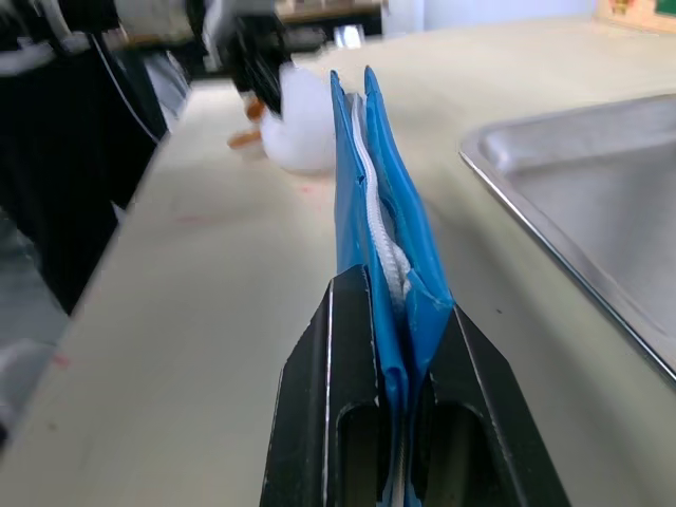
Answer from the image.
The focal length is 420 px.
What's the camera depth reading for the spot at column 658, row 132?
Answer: Around 27.1cm
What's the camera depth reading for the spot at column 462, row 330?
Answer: Around 6.9cm
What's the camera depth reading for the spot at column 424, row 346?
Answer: Around 6.6cm
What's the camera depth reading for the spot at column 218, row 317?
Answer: Around 18.3cm
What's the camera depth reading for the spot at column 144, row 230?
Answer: Around 25.8cm
